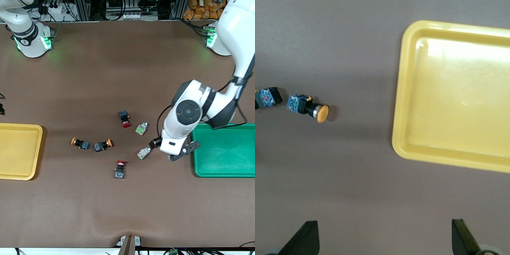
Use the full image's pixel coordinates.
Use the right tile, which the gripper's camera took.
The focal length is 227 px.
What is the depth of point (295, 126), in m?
0.506
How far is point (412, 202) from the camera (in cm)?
54.2
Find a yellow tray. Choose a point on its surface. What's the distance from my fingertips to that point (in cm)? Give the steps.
Where the fingertips would meet: at (385, 223), depth ≈ 16.4 cm
Yellow tray: at (487, 95), depth ≈ 44.4 cm
Forward = object depth - fingertip depth = 44.4 - 16.4 = 28.0 cm
Right of the fingertips ≈ 18.2 cm
Down from the fingertips ≈ -14.8 cm
Total distance = √(forward² + right² + down²) = √(28.0² + 18.2² + (-14.8)²) = 36.5 cm
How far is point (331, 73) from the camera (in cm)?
45.8
